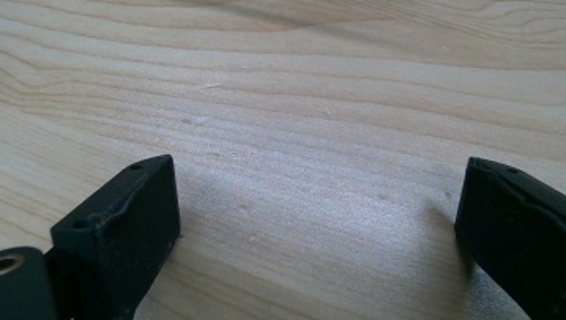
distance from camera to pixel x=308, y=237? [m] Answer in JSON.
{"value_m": 0.098}

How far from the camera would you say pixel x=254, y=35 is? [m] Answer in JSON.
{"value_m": 0.135}

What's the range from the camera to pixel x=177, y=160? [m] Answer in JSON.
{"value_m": 0.110}

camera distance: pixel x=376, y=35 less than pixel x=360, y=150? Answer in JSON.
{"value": false}

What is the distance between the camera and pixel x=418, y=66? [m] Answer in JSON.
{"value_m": 0.127}

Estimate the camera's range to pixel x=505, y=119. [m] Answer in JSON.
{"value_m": 0.116}

